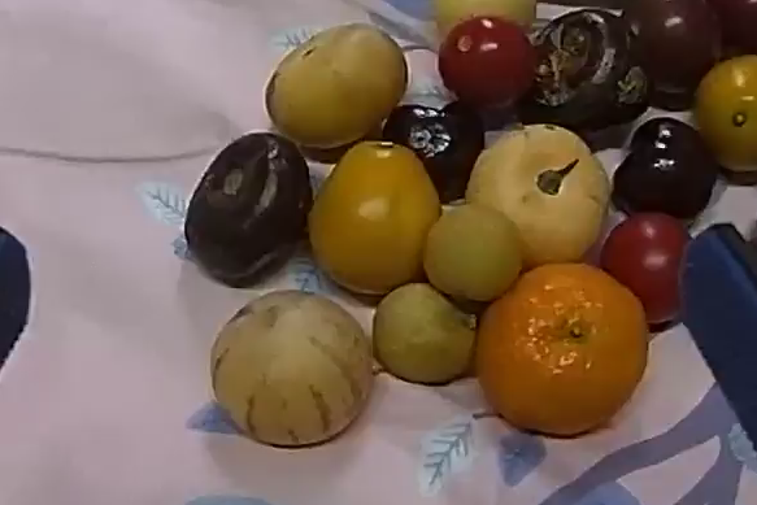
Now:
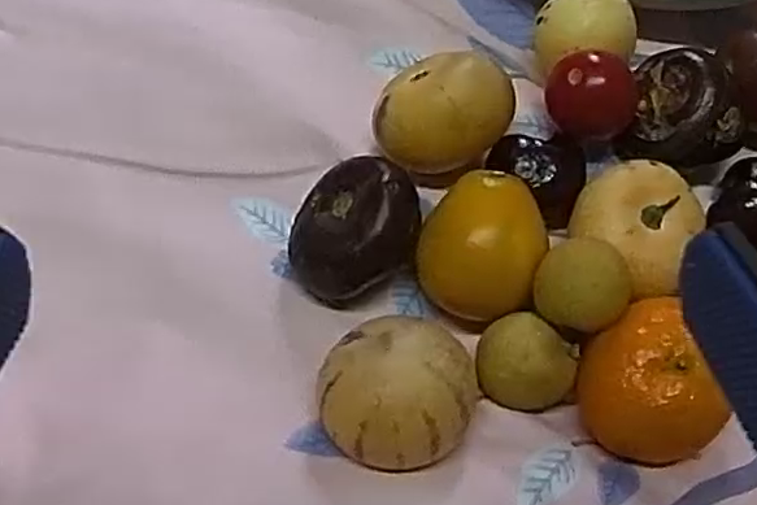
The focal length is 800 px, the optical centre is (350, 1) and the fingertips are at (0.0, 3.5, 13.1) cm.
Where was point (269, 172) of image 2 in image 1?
[172, 155]
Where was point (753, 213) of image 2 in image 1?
[662, 175]
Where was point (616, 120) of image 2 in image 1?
[513, 85]
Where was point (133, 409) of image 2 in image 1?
[46, 395]
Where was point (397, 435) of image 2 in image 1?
[286, 411]
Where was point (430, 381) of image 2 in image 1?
[315, 355]
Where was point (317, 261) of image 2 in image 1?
[210, 240]
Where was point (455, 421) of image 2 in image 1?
[345, 395]
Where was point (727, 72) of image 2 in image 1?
[631, 32]
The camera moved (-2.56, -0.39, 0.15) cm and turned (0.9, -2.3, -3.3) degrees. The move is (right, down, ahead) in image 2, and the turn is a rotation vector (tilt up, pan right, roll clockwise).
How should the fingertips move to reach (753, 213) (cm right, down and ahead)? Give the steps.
In image 1: (662, 175)
Lens distortion: too large to triangulate
Depth ~ 22.3 cm
Right of the camera ~ 12.7 cm
Down from the camera ~ 6.7 cm
Offset = (right, down, depth) - fingertips = (12.7, 6.7, 22.3) - (0.0, 3.5, 13.1) = (12.7, 3.2, 9.2) cm
Would the fingertips close on that exact spot? no
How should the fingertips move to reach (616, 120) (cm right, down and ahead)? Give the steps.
In image 1: (513, 85)
Lens distortion: too large to triangulate
Depth ~ 24.6 cm
Right of the camera ~ 8.6 cm
Down from the camera ~ 3.8 cm
Offset = (right, down, depth) - fingertips = (8.6, 3.8, 24.6) - (0.0, 3.5, 13.1) = (8.6, 0.3, 11.5) cm
Would the fingertips close on that exact spot? no
